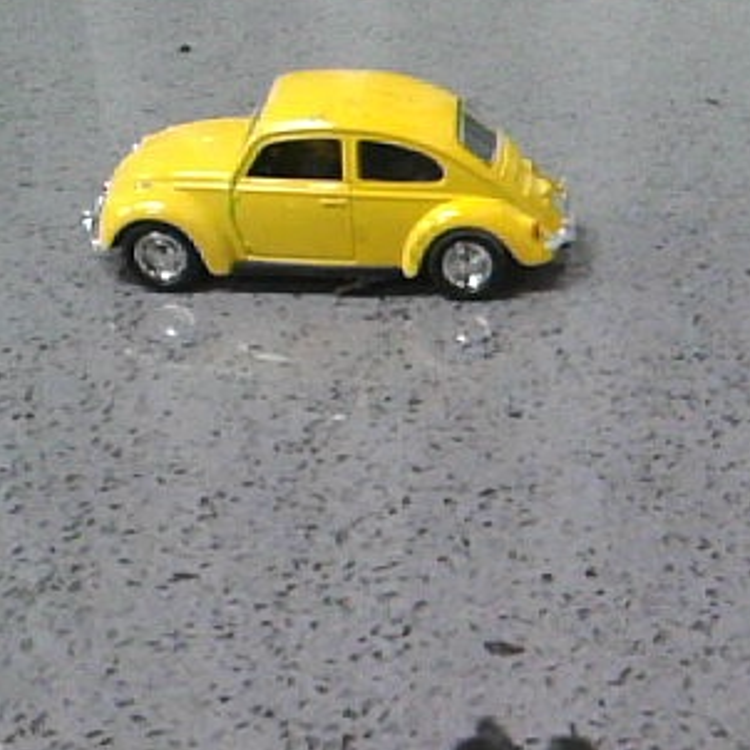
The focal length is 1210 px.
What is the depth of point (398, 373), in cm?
25.4
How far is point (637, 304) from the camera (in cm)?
28.2
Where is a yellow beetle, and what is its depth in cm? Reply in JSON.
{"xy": [358, 170], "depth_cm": 26.6}
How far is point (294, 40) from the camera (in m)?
0.43
